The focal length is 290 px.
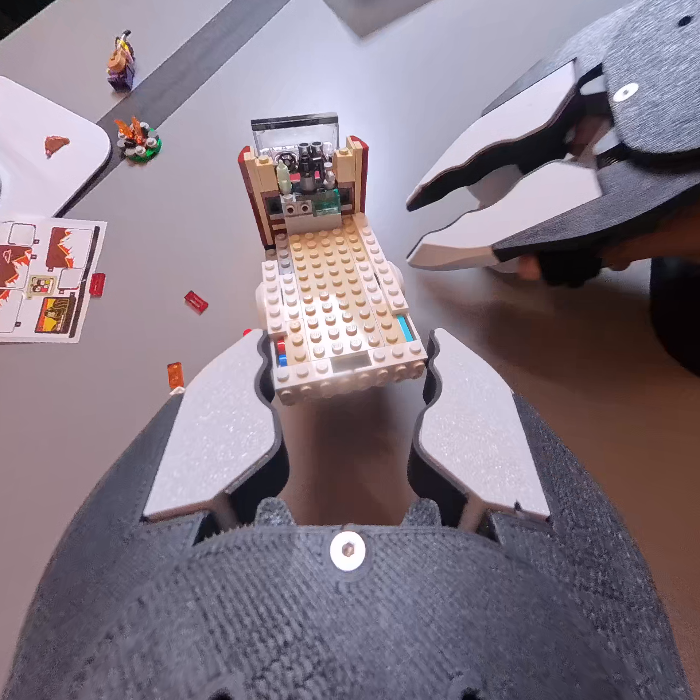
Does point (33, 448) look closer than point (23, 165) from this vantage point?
Yes

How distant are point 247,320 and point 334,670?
19.7 cm

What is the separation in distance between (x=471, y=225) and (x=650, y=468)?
18.8 cm

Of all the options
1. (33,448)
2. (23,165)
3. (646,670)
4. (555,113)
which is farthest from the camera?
(23,165)

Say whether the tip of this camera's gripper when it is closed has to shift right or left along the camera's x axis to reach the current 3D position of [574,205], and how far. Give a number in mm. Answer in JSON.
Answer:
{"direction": "right", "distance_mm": 90}

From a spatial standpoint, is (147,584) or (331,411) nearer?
(147,584)

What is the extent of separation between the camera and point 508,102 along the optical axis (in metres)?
0.146

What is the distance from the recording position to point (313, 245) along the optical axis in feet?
0.539

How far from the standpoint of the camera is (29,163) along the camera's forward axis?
0.240 meters

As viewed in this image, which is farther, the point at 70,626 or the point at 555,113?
the point at 555,113

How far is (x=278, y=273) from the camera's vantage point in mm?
152

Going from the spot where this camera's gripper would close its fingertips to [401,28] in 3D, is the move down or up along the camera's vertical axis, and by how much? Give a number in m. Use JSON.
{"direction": "up", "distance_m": 0.288}

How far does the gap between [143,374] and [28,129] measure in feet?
0.804

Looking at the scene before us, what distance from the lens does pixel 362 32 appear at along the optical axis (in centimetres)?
27.1

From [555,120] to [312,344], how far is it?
14.6 cm

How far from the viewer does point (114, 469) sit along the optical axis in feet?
0.218

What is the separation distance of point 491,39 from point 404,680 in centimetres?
41.3

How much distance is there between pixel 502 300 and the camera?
20.9cm

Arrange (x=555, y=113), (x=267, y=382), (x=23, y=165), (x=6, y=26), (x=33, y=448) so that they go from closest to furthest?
(x=267, y=382) < (x=555, y=113) < (x=33, y=448) < (x=23, y=165) < (x=6, y=26)

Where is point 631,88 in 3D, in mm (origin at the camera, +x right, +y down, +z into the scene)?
(104, -96, 108)

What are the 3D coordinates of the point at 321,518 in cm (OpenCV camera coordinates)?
(-1.8, 10.3, 18.0)

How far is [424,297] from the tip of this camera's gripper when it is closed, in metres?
0.091

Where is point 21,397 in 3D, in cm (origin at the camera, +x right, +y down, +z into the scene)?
(-22.4, 3.3, 20.0)

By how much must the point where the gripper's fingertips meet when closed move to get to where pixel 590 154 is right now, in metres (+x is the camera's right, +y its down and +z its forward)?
(0.120, -0.088, 0.001)

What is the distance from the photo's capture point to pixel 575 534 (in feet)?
0.184

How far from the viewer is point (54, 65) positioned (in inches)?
10.61

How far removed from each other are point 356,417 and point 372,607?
0.150m
